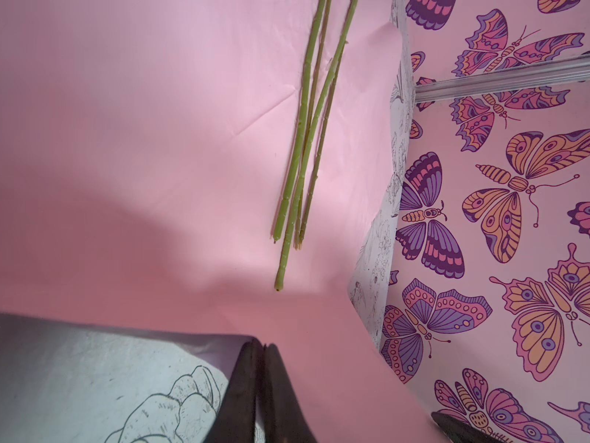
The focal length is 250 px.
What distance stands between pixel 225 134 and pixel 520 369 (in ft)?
2.561

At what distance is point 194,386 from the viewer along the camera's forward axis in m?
0.139

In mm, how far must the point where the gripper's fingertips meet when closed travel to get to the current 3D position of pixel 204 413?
93

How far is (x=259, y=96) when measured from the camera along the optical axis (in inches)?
6.24

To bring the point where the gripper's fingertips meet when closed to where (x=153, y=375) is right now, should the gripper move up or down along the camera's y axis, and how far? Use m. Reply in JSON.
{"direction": "down", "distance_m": 0.022}

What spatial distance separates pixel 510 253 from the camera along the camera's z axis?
66.1 centimetres

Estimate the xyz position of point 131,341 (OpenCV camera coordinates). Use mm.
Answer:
(-74, 50, 103)

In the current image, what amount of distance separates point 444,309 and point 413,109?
520 mm

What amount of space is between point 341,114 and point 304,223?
13.1 cm

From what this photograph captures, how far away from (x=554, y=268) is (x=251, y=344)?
78.1 cm

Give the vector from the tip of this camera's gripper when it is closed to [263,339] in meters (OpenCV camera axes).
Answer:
(-0.009, 0.030, 0.083)

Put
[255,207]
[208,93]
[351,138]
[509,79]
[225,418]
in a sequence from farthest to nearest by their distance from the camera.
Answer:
[509,79] > [351,138] > [255,207] > [208,93] > [225,418]

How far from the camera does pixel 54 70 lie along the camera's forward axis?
0.228 feet

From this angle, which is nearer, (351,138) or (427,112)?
(351,138)

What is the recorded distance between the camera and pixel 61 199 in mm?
75

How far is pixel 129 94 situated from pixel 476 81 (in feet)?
2.967

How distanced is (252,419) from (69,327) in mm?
76

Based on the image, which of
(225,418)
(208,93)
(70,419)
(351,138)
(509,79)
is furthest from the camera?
(509,79)

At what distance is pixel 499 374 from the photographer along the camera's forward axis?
62.7cm

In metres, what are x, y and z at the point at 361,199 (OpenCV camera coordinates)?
(0.097, -0.031, 0.394)

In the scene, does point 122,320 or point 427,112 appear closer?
point 122,320

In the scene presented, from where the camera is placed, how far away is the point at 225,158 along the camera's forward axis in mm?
139

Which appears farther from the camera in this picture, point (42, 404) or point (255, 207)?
point (255, 207)

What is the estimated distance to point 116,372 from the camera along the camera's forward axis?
0.326 ft

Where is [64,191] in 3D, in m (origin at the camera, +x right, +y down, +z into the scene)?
(-0.080, -0.010, 0.076)

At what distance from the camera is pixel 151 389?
115 millimetres

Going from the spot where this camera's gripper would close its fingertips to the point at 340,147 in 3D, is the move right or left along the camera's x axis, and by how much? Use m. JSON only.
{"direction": "right", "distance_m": 0.064}
